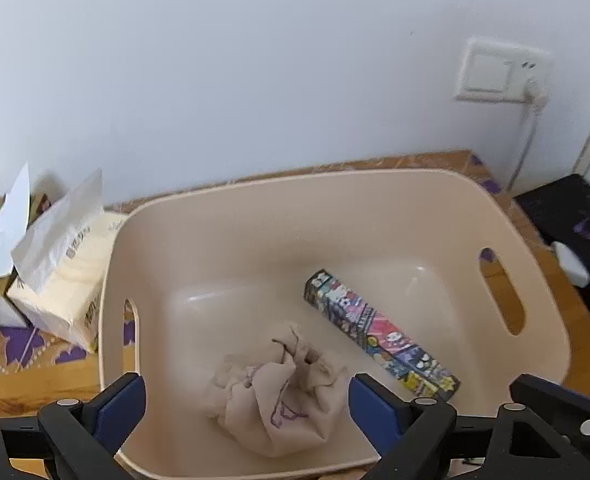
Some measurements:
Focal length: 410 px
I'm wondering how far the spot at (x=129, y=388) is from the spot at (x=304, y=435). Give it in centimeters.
19.0 centimeters
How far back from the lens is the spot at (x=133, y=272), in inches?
12.3 inches
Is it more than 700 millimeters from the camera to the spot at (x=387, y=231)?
No
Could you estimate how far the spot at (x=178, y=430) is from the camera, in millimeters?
282 millimeters
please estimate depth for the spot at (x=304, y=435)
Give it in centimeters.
26.4 centimeters
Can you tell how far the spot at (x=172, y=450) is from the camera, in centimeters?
26.7 centimeters
